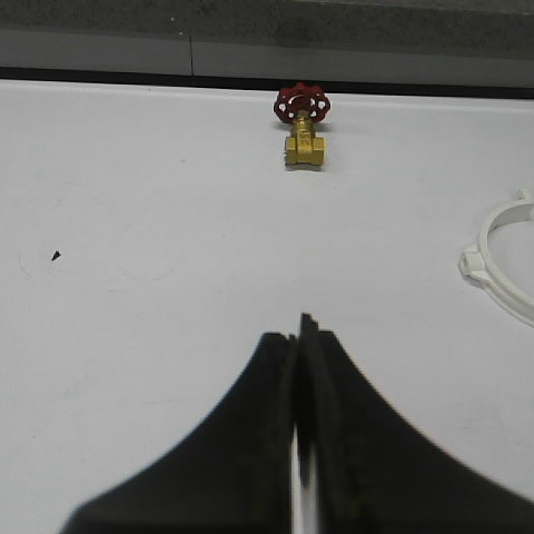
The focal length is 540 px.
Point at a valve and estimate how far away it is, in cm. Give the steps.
Position in the image: (300, 106)
Edge pixels: (299, 163), (302, 84)
Span in pixels = √((302 − 299)² + (163 − 84)²) = 79 px
Physical span ≈ 7.1 cm
Depth = focal length × physical span / span in pixels = 540 × 7.1 / 79 = 48.5 cm
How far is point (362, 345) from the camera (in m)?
0.368
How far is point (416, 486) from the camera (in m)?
0.064
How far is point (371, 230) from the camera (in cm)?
44.3
